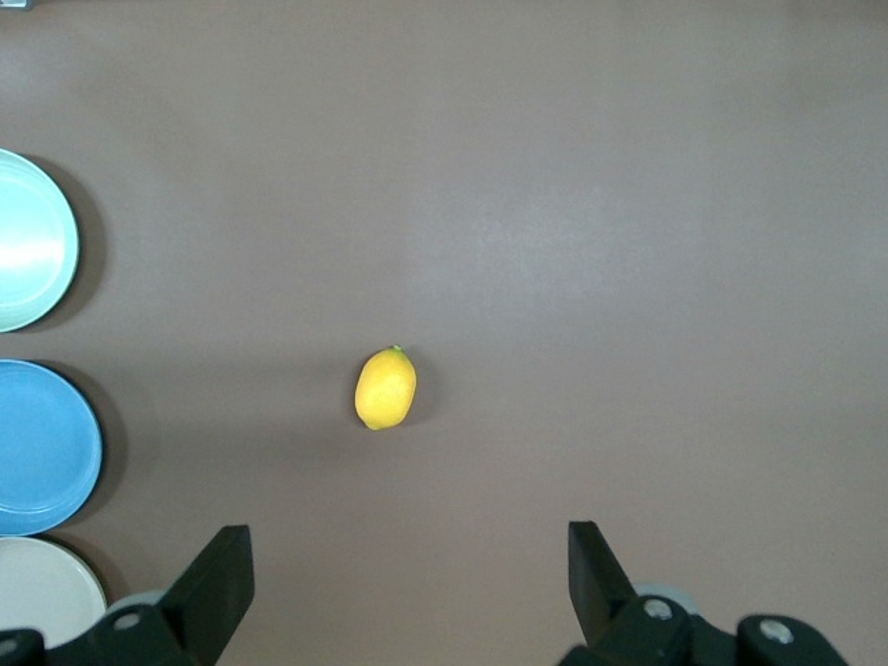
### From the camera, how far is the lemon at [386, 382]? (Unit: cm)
That's 56.0 centimetres.

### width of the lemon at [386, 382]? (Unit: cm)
6.1 centimetres or so.

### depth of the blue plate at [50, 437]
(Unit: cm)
It's about 59.9 centimetres away.

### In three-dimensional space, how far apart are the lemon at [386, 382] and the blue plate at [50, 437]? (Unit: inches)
Estimated: 15.4 inches.

